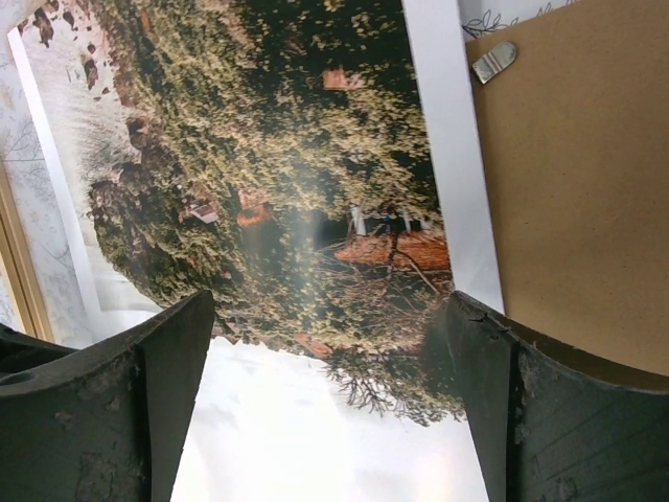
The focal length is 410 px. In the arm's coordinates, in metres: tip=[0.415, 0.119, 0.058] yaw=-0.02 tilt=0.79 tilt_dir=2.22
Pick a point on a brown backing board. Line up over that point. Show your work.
Brown backing board: at (575, 117)
Where the gripper would land: (376, 268)
Gap right in the picture ≈ 0.069 m
Gap up in the picture ≈ 0.063 m
Picture right, in the arm's axes = (cos(yaw), sin(yaw)) = (cos(-0.02), sin(-0.02)) = (1.000, -0.020)
Picture up, in the arm's axes = (-sin(yaw), cos(yaw)) = (0.020, 1.000)
Move = gap right × picture right + gap up × picture up = 0.069 × (1.000, -0.020) + 0.063 × (0.020, 1.000) = (0.070, 0.062) m
New position = tip + move = (0.415, 0.119) + (0.070, 0.062) = (0.485, 0.181) m
Distance to move = √(0.070² + 0.062²) = 0.094 m
Lined up to begin with (within 0.02 m)? 0.094 ≥ 0.02, so no
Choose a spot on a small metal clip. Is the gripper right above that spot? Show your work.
Small metal clip: at (498, 60)
Where the gripper would land: (376, 268)
Gap right in the picture ≈ 0.043 m
Gap up in the picture ≈ 0.082 m
Picture right, in the arm's axes = (cos(yaw), sin(yaw)) = (cos(-0.02), sin(-0.02)) = (1.000, -0.020)
Picture up, in the arm's axes = (-sin(yaw), cos(yaw)) = (0.020, 1.000)
Move = gap right × picture right + gap up × picture up = 0.043 × (1.000, -0.020) + 0.082 × (0.020, 1.000) = (0.045, 0.081) m
New position = tip + move = (0.415, 0.119) + (0.045, 0.081) = (0.460, 0.200) m
Distance to move = √(0.045² + 0.081²) = 0.093 m
Lined up (within 0.02 m)? 0.093 ≥ 0.02, so no
